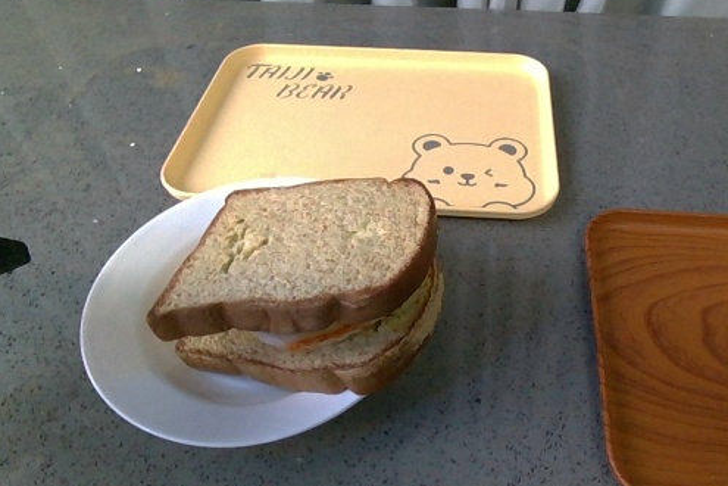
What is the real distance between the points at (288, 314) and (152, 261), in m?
0.14
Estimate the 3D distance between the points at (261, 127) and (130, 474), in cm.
33.1
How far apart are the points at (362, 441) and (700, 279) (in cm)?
25.8
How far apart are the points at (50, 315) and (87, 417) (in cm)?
9.2
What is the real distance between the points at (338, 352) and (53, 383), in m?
0.19
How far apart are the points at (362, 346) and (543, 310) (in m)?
0.14
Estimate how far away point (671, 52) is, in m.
0.61
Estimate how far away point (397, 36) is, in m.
0.62
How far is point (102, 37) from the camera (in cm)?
61.2
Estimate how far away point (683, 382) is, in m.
0.35
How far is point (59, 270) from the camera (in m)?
0.41
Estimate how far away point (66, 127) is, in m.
0.51
